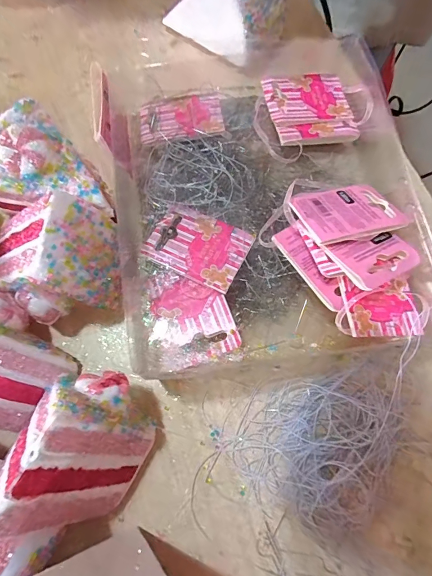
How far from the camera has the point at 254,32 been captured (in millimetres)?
253

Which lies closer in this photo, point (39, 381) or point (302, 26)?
point (39, 381)

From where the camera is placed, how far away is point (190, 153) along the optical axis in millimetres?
243

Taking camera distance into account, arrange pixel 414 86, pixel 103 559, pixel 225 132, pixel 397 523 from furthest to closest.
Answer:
pixel 414 86 → pixel 225 132 → pixel 397 523 → pixel 103 559

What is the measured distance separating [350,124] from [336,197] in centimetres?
6.5

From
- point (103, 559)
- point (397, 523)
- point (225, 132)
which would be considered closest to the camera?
point (103, 559)

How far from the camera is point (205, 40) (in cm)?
27.6

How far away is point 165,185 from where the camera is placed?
0.241m

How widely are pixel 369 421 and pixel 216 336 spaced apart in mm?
100

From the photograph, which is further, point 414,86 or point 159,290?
point 414,86

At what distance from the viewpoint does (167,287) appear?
0.703 ft

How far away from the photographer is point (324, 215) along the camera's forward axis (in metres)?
0.211

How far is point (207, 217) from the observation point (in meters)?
0.226

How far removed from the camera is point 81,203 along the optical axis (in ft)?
0.631

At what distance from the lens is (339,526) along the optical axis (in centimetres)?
19.1

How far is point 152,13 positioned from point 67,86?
0.328ft

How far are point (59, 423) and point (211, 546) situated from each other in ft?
0.404

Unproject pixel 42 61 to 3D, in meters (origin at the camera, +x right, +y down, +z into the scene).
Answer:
(-0.141, -0.185, 0.288)

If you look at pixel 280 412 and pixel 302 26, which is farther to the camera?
pixel 302 26

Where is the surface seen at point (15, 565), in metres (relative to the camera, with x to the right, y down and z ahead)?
(-0.077, 0.107, 0.137)

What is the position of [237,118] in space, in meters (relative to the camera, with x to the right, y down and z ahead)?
(0.016, -0.125, 0.261)

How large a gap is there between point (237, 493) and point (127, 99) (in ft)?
0.920

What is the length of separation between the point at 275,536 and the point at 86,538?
0.101 m
